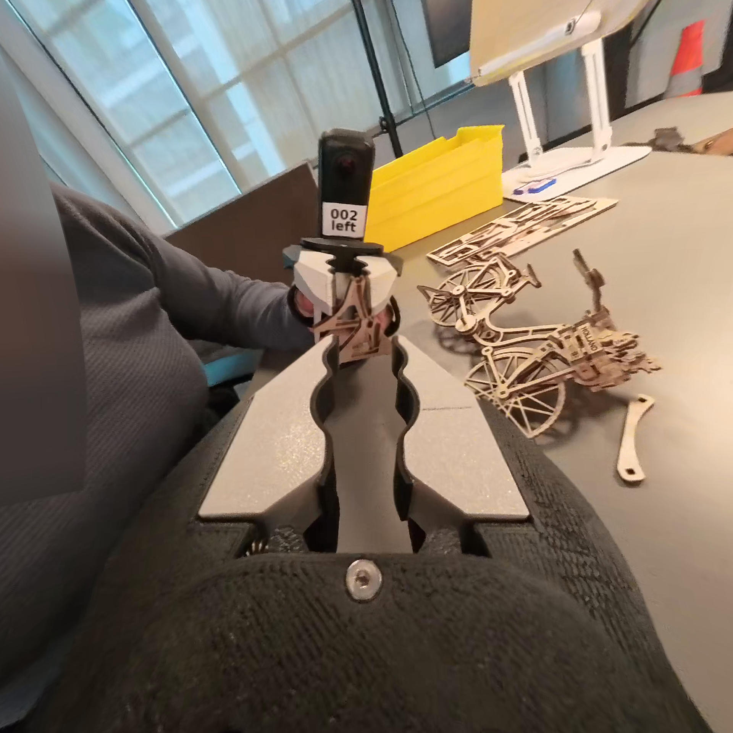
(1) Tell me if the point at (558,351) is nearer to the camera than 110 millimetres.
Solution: no
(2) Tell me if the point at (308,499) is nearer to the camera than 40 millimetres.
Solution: no
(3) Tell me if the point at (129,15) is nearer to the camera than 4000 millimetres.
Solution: yes
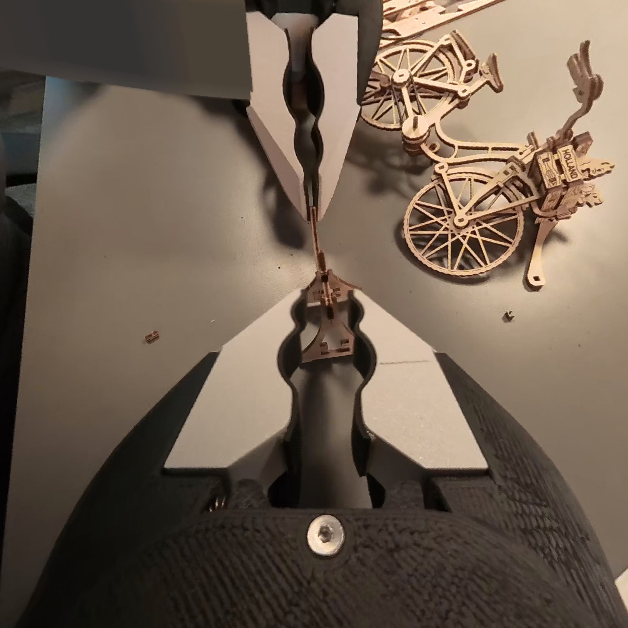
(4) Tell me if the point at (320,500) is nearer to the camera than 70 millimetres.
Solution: no
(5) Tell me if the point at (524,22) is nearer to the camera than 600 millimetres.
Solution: yes
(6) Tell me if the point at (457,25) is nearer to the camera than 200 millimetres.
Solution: no
